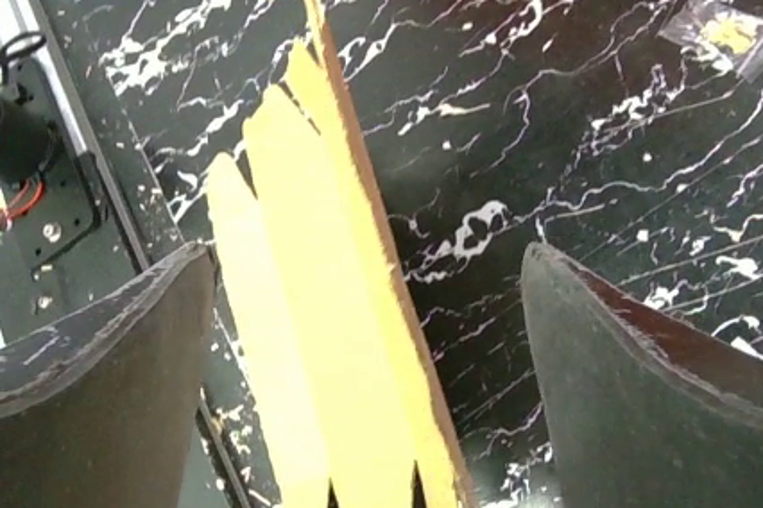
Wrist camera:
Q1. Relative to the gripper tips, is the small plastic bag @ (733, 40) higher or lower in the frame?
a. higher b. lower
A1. a

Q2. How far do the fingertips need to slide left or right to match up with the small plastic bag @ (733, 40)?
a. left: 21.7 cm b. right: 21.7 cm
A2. b

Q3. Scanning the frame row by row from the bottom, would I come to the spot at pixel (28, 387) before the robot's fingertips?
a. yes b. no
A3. a

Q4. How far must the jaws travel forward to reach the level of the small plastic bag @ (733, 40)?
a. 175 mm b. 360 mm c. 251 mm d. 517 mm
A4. c

